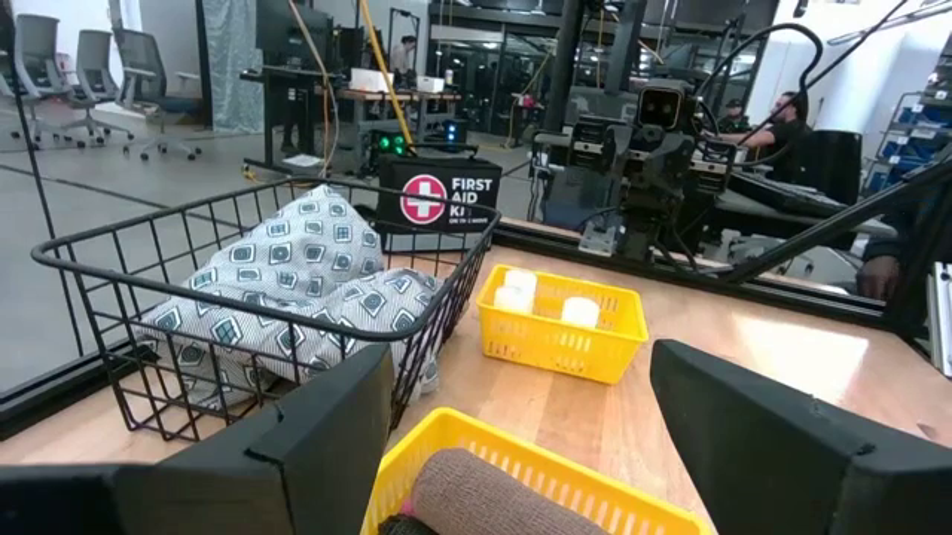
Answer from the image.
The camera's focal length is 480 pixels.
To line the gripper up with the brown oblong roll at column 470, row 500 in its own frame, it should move 1.5 centimetres to the left and 13.2 centimetres down.
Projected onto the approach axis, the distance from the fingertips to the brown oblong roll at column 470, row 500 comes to 8.9 centimetres.
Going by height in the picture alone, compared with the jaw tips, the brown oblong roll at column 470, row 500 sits lower.
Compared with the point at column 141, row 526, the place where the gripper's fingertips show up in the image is higher.
